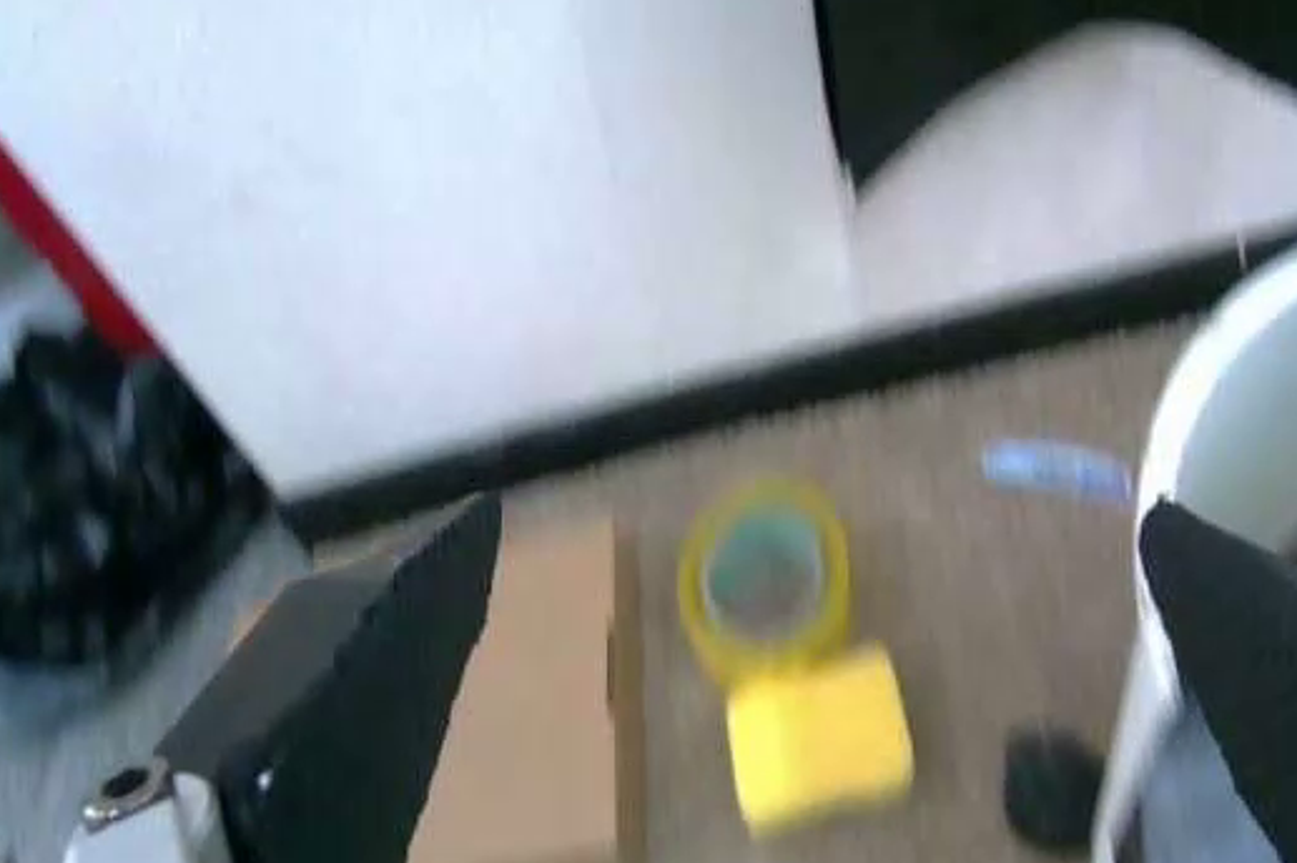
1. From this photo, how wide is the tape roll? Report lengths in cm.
About 11.8cm
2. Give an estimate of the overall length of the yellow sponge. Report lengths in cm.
About 11.2cm
